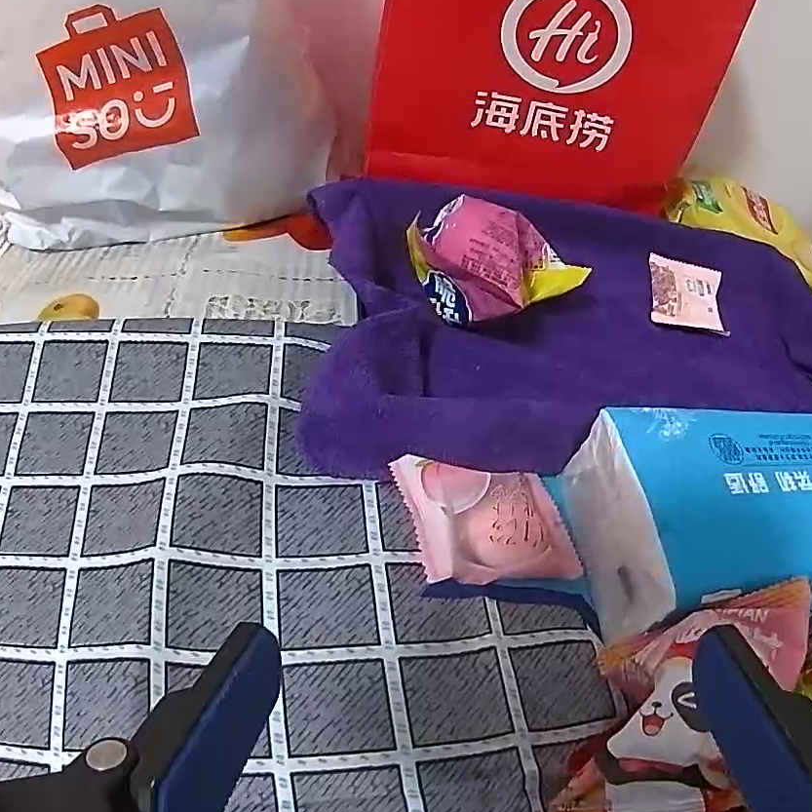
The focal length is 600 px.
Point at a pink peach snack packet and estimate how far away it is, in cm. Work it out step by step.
Position in the image: (483, 525)
Endpoints: (486, 472), (486, 584)
Apparent span = 584 - 472 = 112 px
Real span ≈ 4.3 cm
Distance = focal length · real span / apparent span = 600 · 4.3 / 112 = 23.0 cm
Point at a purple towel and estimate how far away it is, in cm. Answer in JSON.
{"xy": [380, 394], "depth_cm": 23.4}
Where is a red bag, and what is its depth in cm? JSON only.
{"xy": [564, 15], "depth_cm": 28.9}
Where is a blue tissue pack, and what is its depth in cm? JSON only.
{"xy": [683, 508], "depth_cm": 20.8}
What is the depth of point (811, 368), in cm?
37.4
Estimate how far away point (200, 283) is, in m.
0.30
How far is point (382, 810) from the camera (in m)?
0.17
